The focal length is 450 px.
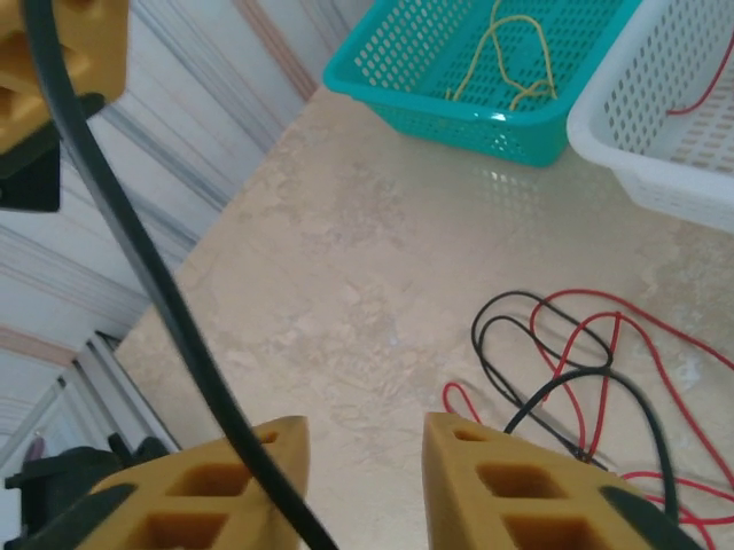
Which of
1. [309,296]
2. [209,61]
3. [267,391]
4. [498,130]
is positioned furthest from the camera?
[209,61]

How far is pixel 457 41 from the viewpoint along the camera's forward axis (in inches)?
21.49

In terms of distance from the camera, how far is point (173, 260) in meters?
0.668

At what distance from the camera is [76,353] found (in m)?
0.620

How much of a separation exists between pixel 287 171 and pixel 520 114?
342 mm

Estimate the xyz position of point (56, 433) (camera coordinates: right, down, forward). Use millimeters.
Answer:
(-389, 204, 566)

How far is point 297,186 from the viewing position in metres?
0.572

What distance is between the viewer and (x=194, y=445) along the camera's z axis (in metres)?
0.461

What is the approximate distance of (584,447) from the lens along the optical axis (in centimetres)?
30.9

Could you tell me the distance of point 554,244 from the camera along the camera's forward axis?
384 mm

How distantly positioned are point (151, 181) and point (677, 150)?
23.25 inches

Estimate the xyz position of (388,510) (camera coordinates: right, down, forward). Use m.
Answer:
(0.019, 0.185, 0.348)

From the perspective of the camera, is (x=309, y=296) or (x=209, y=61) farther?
(x=209, y=61)

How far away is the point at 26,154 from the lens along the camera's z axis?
86 millimetres

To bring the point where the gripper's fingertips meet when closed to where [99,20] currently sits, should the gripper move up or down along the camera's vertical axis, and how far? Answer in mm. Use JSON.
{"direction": "up", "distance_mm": 69}

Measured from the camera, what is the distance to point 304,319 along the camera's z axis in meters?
0.470

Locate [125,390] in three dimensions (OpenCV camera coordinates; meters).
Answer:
(-0.290, 0.143, 0.544)

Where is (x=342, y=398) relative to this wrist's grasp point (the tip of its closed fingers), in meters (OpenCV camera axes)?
(-0.021, 0.080, 0.316)

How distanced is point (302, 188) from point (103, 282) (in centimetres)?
30.3

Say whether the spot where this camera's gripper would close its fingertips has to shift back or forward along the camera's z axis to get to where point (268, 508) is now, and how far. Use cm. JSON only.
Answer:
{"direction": "back", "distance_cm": 3.3}

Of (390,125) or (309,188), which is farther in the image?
(309,188)

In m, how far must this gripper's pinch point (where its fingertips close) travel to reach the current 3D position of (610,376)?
0.288

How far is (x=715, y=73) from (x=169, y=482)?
49.3 centimetres

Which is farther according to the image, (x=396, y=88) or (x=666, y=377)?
(x=396, y=88)

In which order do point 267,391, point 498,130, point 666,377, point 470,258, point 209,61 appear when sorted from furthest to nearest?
1. point 209,61
2. point 267,391
3. point 470,258
4. point 498,130
5. point 666,377

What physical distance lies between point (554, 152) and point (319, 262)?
25.7 cm

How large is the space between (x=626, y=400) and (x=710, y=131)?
0.230m
